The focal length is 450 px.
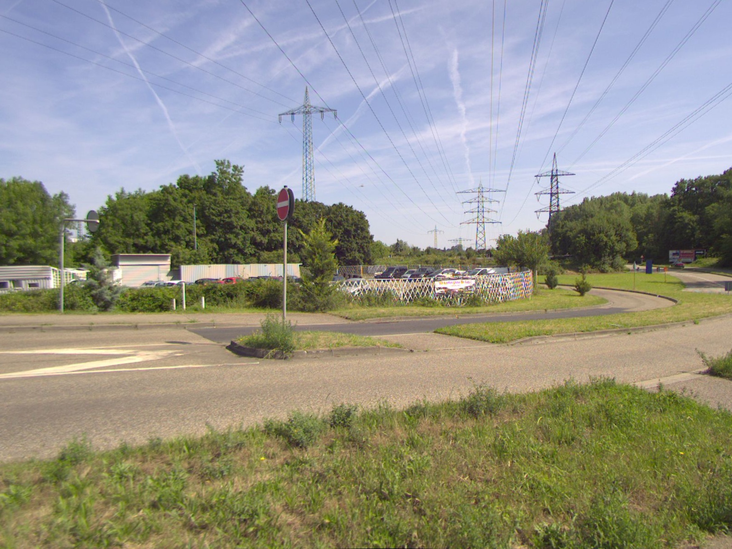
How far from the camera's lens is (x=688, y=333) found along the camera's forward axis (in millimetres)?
12989

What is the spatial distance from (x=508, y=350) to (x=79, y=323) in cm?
1057

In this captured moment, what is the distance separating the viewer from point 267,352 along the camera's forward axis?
795cm

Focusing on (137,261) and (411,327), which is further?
(137,261)

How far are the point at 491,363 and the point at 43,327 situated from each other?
420 inches

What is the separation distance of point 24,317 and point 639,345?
15174 mm

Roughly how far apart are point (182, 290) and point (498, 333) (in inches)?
552

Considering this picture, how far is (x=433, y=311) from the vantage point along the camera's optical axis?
741 inches

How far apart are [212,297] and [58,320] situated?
871 cm

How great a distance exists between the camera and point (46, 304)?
1479 centimetres

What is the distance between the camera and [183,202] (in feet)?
245

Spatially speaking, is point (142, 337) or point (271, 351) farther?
point (142, 337)

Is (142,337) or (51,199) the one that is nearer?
(142,337)

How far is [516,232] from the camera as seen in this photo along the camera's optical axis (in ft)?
116

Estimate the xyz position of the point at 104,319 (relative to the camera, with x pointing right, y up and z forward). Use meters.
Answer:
(-6.90, -1.15, 12.26)

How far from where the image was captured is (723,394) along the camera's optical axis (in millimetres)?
5882

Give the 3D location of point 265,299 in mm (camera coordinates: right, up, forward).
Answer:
(-4473, -1096, 20459)

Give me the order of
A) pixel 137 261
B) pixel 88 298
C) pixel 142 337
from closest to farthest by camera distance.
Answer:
pixel 142 337, pixel 88 298, pixel 137 261

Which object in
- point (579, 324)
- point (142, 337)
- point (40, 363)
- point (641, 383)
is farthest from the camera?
point (579, 324)

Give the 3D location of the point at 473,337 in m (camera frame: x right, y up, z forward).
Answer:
(2.75, -1.55, 11.31)

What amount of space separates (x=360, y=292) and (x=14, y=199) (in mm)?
36759

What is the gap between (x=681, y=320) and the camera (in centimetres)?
1653

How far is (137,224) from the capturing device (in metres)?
79.9
